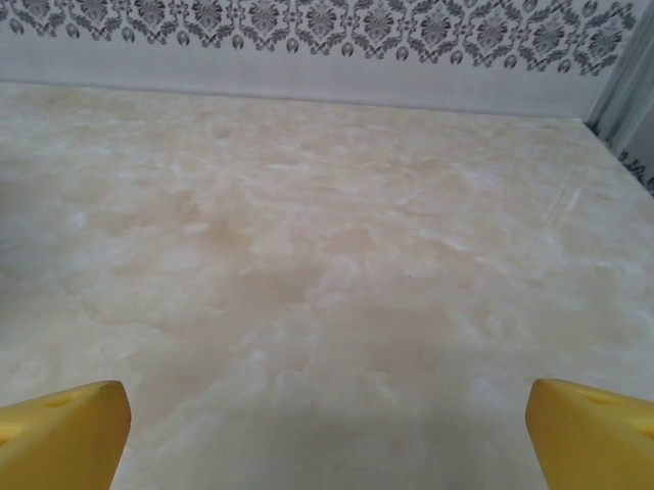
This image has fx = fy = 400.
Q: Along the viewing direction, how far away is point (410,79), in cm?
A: 45.3 cm.
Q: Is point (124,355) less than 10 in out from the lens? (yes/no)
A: Yes.
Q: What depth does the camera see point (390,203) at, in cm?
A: 30.4 cm.
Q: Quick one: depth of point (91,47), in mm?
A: 439 mm.
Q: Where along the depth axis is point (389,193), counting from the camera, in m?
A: 0.314 m.
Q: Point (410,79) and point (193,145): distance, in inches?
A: 10.1 in.
